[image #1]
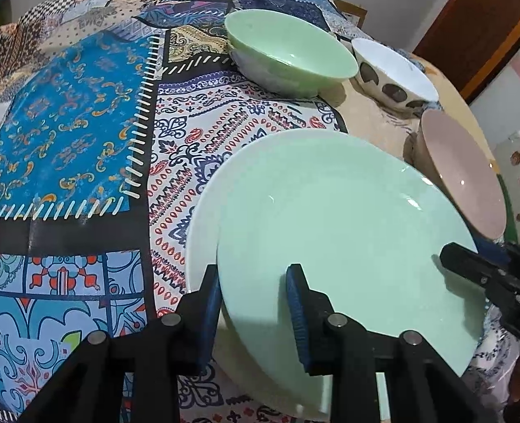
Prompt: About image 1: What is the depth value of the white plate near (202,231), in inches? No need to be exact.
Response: 5in

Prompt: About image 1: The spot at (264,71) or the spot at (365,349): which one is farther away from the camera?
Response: the spot at (264,71)

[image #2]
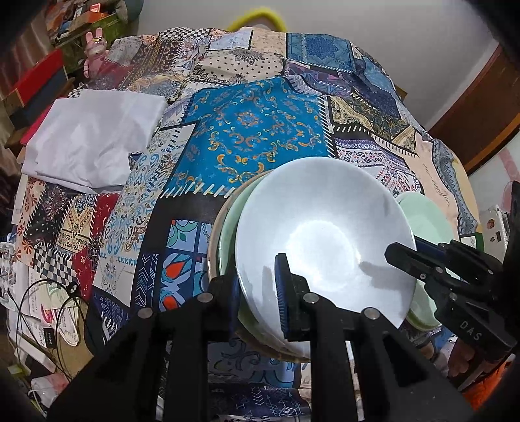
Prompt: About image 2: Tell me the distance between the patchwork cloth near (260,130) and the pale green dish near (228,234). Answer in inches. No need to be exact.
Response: 7in

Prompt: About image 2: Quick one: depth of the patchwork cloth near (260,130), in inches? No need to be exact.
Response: 10in

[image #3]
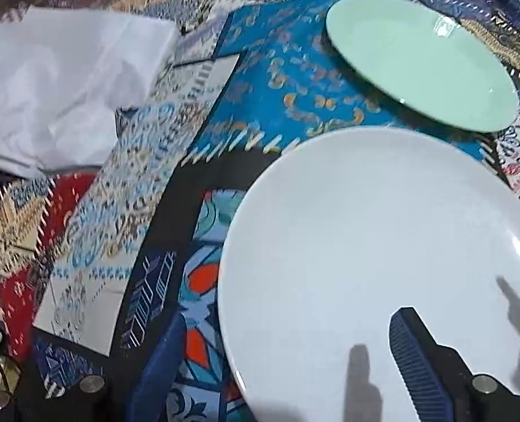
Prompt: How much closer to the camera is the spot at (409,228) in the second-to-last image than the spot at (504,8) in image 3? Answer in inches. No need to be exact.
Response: 11in

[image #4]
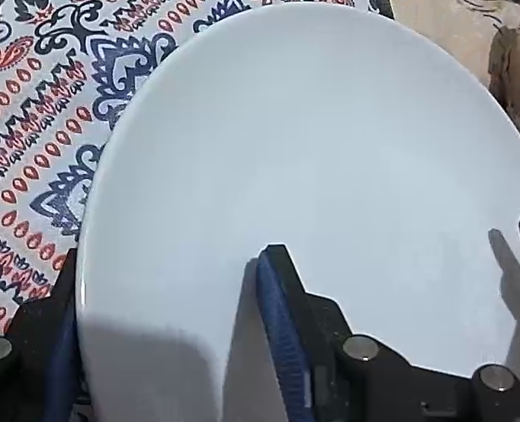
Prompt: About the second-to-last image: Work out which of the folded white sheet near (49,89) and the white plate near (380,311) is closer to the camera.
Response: the white plate

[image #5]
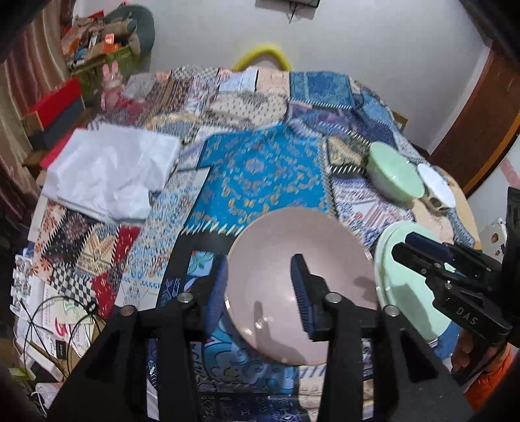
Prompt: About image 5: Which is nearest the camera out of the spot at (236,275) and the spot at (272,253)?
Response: the spot at (236,275)

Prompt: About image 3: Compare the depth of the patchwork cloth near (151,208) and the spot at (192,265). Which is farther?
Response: the patchwork cloth near (151,208)

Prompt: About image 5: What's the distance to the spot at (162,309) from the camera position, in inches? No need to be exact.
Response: 3in

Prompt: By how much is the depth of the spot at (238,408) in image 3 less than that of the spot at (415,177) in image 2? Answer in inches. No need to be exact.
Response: 5in

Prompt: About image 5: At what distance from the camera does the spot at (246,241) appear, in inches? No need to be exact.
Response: 7in

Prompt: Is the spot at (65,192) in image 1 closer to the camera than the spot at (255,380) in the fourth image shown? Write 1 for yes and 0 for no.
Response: 0

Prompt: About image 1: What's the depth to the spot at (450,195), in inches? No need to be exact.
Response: 7in

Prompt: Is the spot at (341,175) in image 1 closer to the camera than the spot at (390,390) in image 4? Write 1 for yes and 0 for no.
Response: 0

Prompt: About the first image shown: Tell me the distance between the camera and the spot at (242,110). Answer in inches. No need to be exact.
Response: 8in

